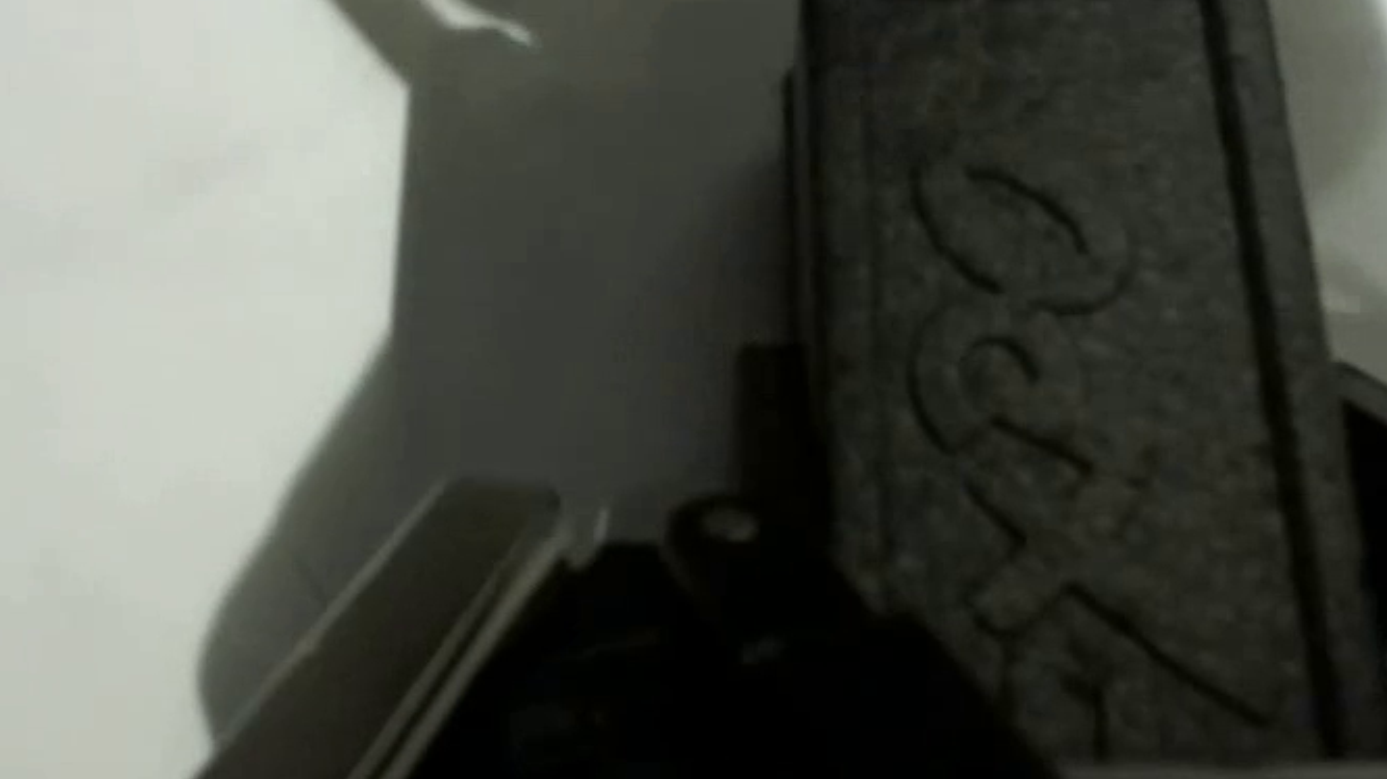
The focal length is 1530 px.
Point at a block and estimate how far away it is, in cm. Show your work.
Location: (1067, 361)
Edge pixels: (812, 403), (1321, 313)
Span in the image = √((1321 − 812)² + (403 − 313)²) = 517 px
Actual span ≈ 4.9 cm
Depth = focal length × actual span / span in the image = 1530 × 4.9 / 517 = 14.5 cm
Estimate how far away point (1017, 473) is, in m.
0.14
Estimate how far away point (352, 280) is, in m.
0.20
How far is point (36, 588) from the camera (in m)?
0.18
